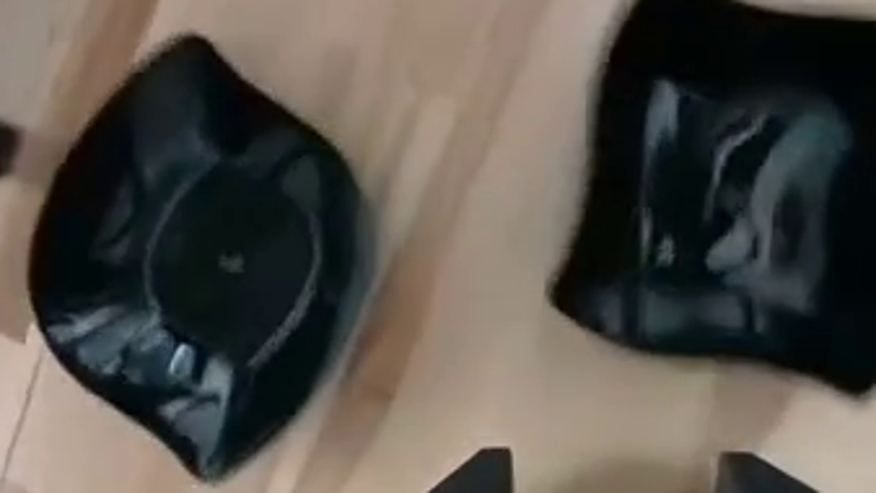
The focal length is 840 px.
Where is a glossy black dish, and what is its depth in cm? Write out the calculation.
Pixel: (200, 224)
Endpoints: (94, 390), (308, 126)
Size in pixels = √((308 − 94)² + (390 − 126)²) = 340 px
Physical size ≈ 9.1 cm
Depth = focal length × physical size / size in pixels = 840 × 9.1 / 340 = 22.5 cm
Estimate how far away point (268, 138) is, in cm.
21.5
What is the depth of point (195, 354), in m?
0.220
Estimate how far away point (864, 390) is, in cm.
22.0
